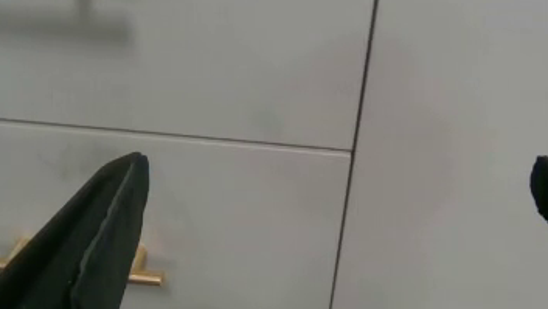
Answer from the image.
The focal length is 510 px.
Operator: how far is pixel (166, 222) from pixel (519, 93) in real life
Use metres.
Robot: 0.261 metres
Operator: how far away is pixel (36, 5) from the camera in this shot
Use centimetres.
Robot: 28.9 centimetres
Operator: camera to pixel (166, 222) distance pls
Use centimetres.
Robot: 38.9 centimetres
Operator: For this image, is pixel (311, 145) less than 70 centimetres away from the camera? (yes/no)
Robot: yes
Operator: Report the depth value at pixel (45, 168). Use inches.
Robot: 14.3 inches
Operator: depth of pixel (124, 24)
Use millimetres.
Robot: 292 millimetres
